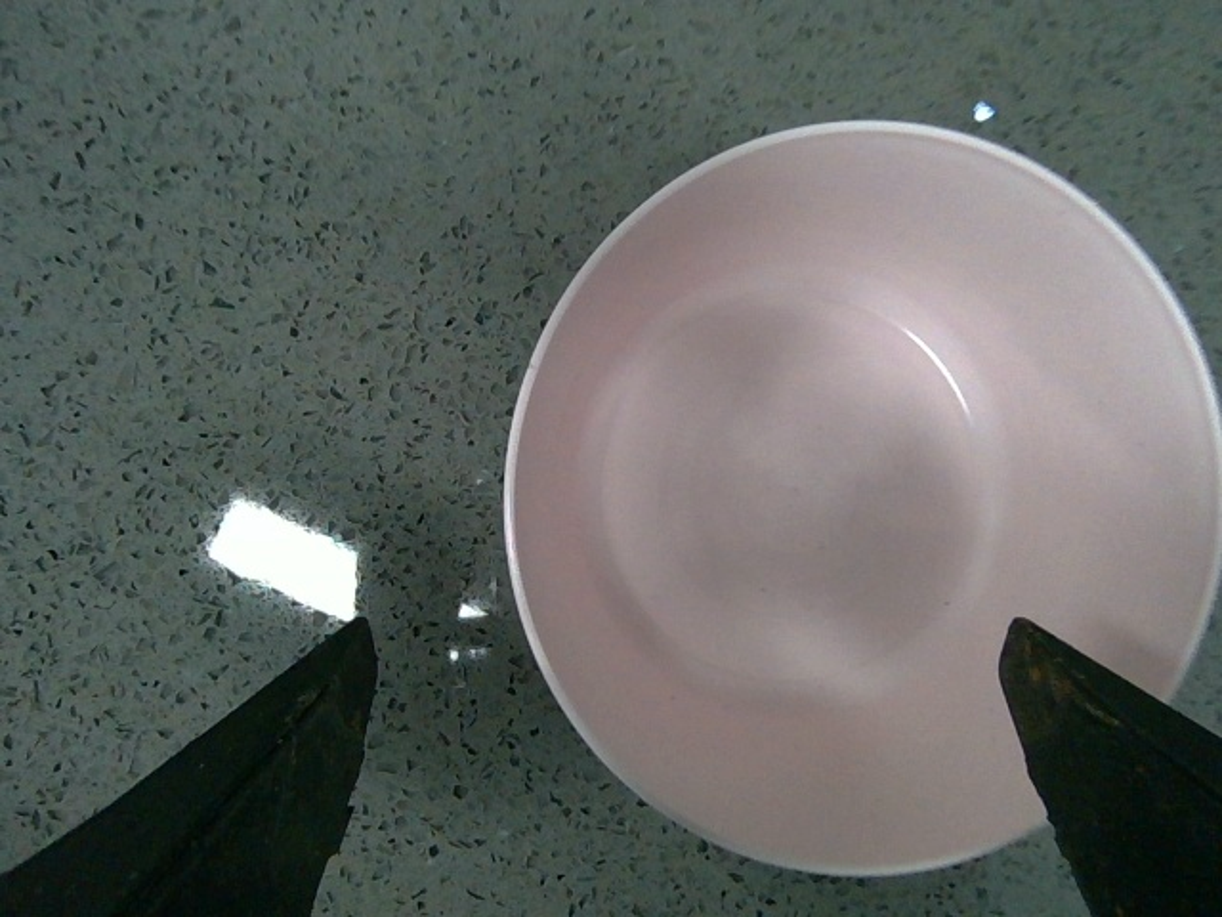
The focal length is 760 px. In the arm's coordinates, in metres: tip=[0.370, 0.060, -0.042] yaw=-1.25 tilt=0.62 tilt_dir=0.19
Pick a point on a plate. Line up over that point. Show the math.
Plate: at (867, 402)
Going straight down, the gripper lands at: (623, 603)
Error right in the image ≈ 0.052 m
Error up in the image ≈ 0.044 m
Image right, in the arm's axes = (cos(yaw), sin(yaw)) = (cos(-1.25), sin(-1.25)) = (0.315, -0.949)
Image up, in the arm's axes = (-sin(yaw), cos(yaw)) = (0.949, 0.315)
Move = error right · image right + error up · image up = 0.052 · (0.315, -0.949) + 0.044 · (0.949, 0.315) = (0.058, -0.035) m
Goal = tip + move = (0.370, 0.060) + (0.058, -0.035) = (0.428, 0.025) m
Distance to move = √(0.058² + (-0.035)²) = 0.068 m
Lined up already (within 0.02 m)? 0.068 ≥ 0.02, so no
